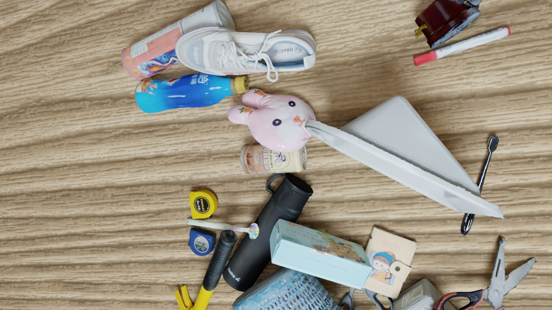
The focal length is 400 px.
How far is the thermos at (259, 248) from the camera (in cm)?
76.8
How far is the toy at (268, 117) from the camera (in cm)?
70.7
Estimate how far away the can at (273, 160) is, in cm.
73.4
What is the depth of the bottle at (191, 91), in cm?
75.2
